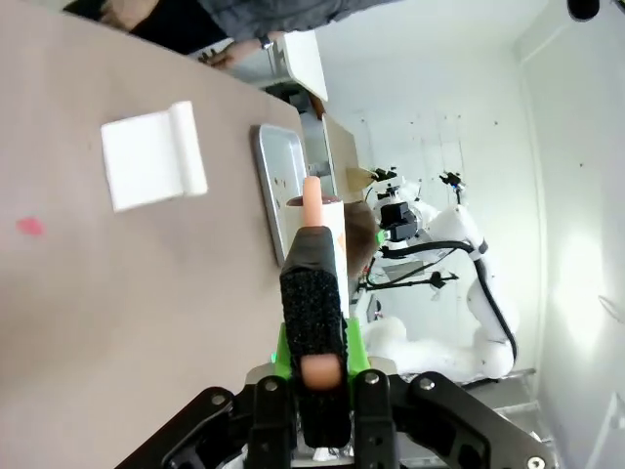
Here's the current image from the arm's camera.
Prompt: does the spot at pixel (531, 235) sit further than 2 m away from the lens
Reply YES or NO.
Response: YES.

Prompt: which is nearer, the spot at pixel (600, 153) or the spot at pixel (405, 62)
Response: spot at pixel (600, 153)

Prompt: If you stretched a string from the spot at pixel (336, 77) straight to the spot at pixel (600, 153), how long would it be, in meters? Leave out the unit.
Response: 2.92

Prompt: Estimate how far from the lens the spot at pixel (598, 187) is. (in meters) Leave out the unit.
Response: 2.07

Prompt: The spot at pixel (250, 88) is it farther from camera than the spot at pixel (537, 85)? Reply YES or NO.
Response: NO.

Prompt: What's the length of the vector from the spot at pixel (405, 62) to the spot at pixel (598, 187), in meters? Leave out the unit.
Response: 2.46

Prompt: What's the camera's distance to the spot at pixel (336, 77), in meters? Leave out the unit.
Response: 3.76

